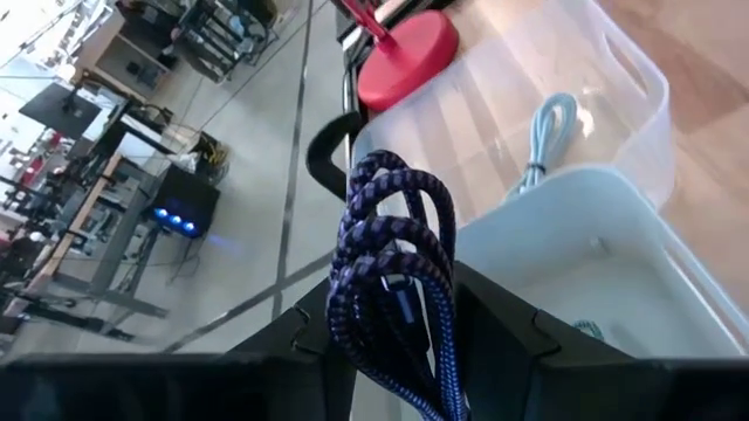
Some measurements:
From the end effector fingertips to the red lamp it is 42.8 cm.
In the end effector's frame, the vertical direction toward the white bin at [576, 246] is down.
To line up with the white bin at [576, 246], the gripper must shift right.
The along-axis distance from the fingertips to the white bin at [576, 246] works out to 10.0 cm.
